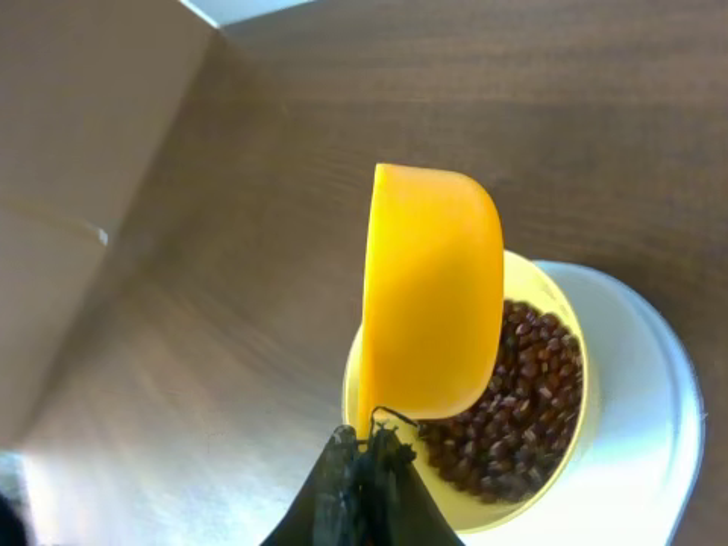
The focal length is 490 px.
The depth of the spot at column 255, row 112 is 640mm.
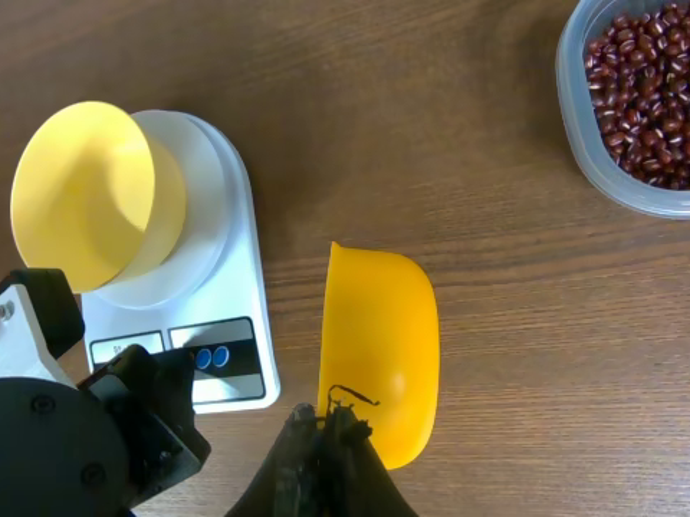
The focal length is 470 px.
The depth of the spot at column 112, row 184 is 328mm.
